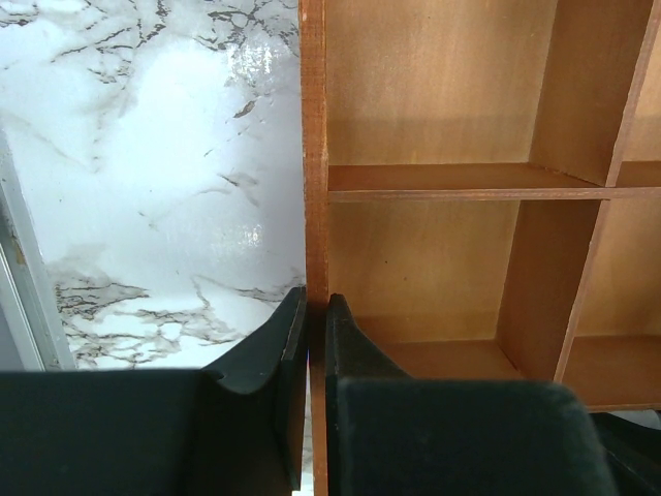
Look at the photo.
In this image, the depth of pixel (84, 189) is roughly 0.158 m.
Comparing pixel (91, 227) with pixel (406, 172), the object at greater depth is pixel (91, 227).
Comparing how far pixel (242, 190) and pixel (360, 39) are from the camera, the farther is pixel (242, 190).
